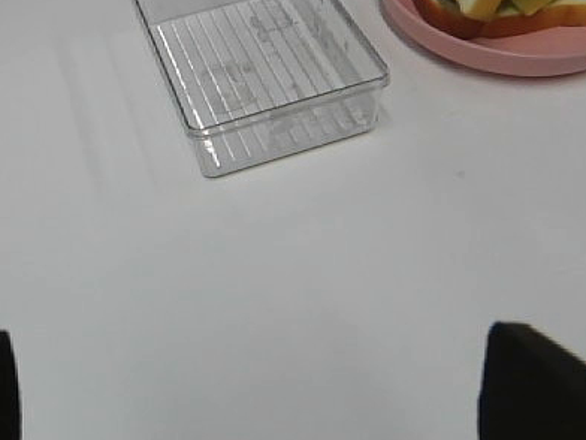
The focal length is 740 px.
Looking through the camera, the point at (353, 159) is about 18.9 inches away.
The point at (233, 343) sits 15.7 inches from the camera.
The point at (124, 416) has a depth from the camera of 14.7 inches.
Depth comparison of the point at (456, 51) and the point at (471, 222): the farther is the point at (456, 51).
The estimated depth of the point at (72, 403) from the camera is 14.9 inches.
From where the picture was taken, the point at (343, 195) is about 18.2 inches away.
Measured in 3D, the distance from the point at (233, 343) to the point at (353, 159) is 6.0 inches.
